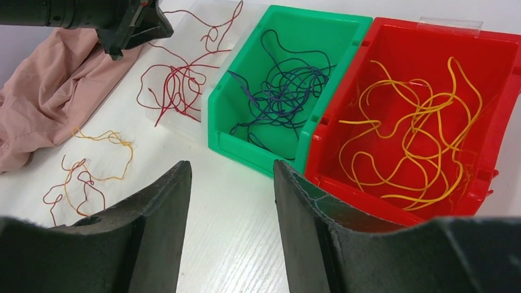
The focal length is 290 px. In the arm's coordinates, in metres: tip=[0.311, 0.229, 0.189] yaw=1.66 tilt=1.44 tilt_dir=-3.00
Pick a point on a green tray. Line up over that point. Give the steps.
Green tray: pixel (311, 29)
Spot straight below the gripper: (296, 232)
Error right in the image ≈ 0.052 m
Error up in the image ≈ 0.207 m
Image right, in the arm's axes = (cos(yaw), sin(yaw)) = (cos(1.66), sin(1.66)) = (-0.089, 0.996)
Image up, in the arm's axes = (-sin(yaw), cos(yaw)) = (-0.996, -0.089)
Move = error right · image right + error up · image up = 0.052 · (-0.089, 0.996) + 0.207 · (-0.996, -0.089) = (-0.211, 0.033) m
New position = tip + move = (0.311, 0.229) + (-0.211, 0.033) = (0.100, 0.262) m
Distance to move = √((-0.211)² + 0.033²) = 0.214 m
Already lined up (within 0.02 m)? 0.214 ≥ 0.02, so no
